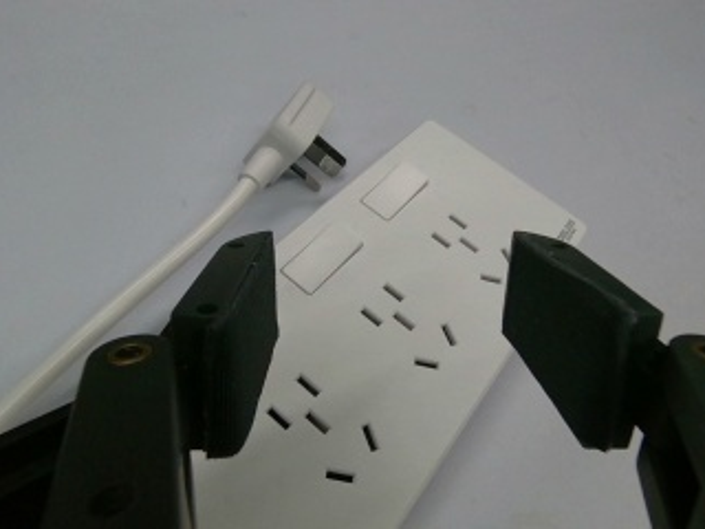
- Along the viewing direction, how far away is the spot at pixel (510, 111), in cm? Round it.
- The spot at pixel (510, 111) sits about 27 cm away.
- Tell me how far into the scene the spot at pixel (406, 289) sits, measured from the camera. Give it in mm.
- 167 mm or so.
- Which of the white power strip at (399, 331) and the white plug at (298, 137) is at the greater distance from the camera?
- the white plug
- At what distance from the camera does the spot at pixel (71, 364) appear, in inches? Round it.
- It's 6 in away.
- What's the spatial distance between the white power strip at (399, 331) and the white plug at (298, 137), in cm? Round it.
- My estimate is 8 cm.
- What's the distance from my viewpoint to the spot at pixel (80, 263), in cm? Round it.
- Maybe 18 cm.
